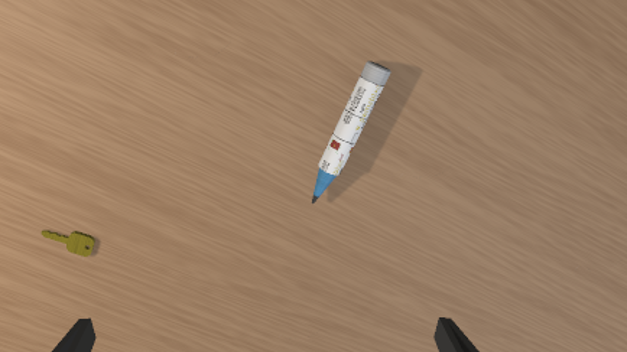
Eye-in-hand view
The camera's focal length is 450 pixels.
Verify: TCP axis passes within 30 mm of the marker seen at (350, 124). no
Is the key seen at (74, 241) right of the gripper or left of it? left
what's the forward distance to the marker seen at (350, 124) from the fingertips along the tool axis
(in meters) 0.194 m
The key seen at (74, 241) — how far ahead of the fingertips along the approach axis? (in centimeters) 19.7 cm
